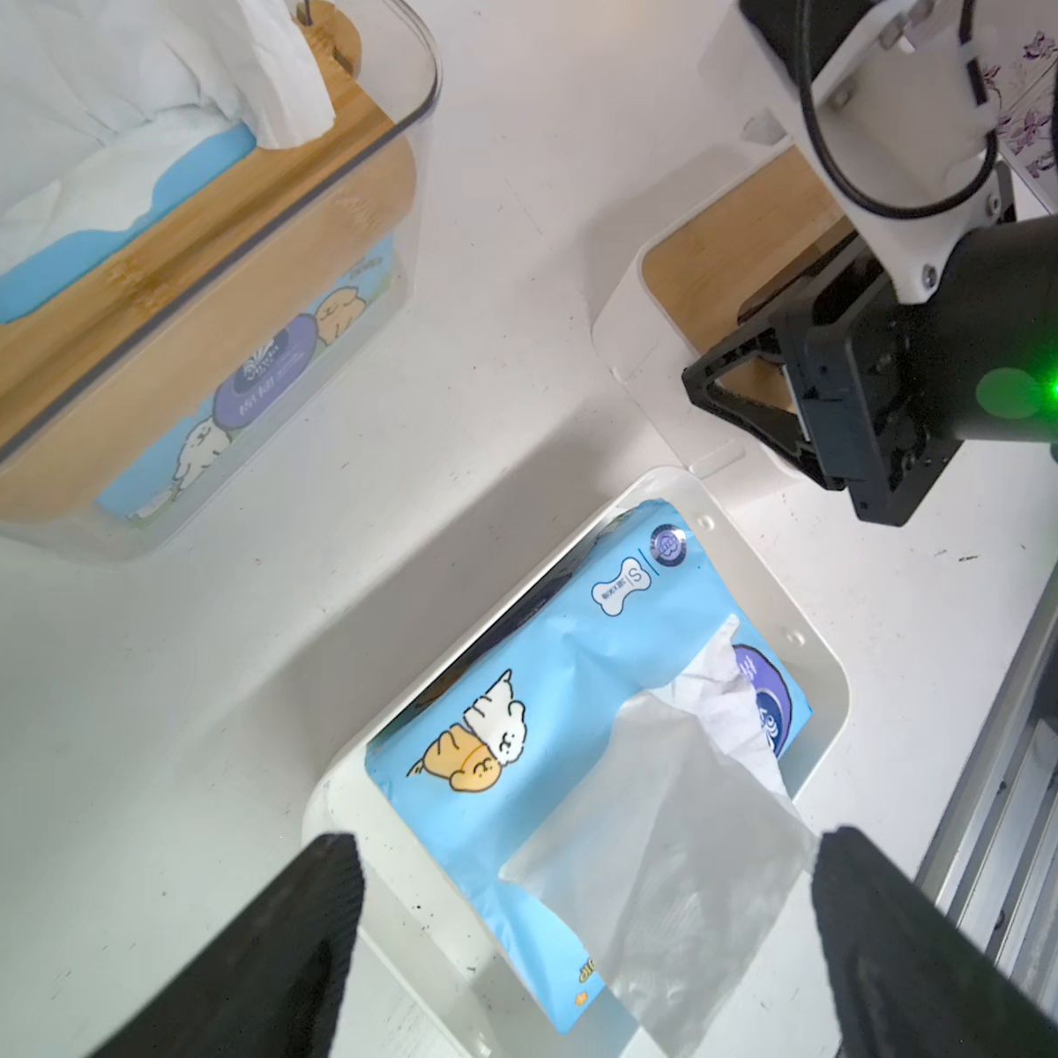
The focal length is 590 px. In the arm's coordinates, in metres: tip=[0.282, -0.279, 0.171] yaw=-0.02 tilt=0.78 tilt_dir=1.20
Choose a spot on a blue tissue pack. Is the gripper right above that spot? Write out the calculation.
Blue tissue pack: pixel (545, 676)
Going straight down, the gripper lands at: (494, 777)
Error right in the image ≈ 0.015 m
Error up in the image ≈ 0.028 m
Image right, in the arm's axes = (cos(yaw), sin(yaw)) = (cos(-0.02), sin(-0.02)) = (1.000, -0.020)
Image up, in the arm's axes = (-sin(yaw), cos(yaw)) = (0.020, 1.000)
Move = error right · image right + error up · image up = 0.015 · (1.000, -0.020) + 0.028 · (0.020, 1.000) = (0.016, 0.028) m
Goal = tip + move = (0.282, -0.279) + (0.016, 0.028) = (0.298, -0.251) m
Distance to move = √(0.016² + 0.028²) = 0.032 m
Lined up (within 0.02 m)? 0.032 ≥ 0.02, so no
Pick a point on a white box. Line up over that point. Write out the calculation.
White box: pixel (838, 676)
Going straight down, the gripper lands at: (494, 777)
Error right in the image ≈ 0.143 m
Error up in the image ≈ 0.028 m
Image right, in the arm's axes = (cos(yaw), sin(yaw)) = (cos(-0.02), sin(-0.02)) = (1.000, -0.020)
Image up, in the arm's axes = (-sin(yaw), cos(yaw)) = (0.020, 1.000)
Move = error right · image right + error up · image up = 0.143 · (1.000, -0.020) + 0.028 · (0.020, 1.000) = (0.144, 0.025) m
Goal = tip + move = (0.282, -0.279) + (0.144, 0.025) = (0.426, -0.254) m
Distance to move = √(0.144² + 0.025²) = 0.146 m
Lined up before the move (within 0.02 m)? 0.146 ≥ 0.02, so no
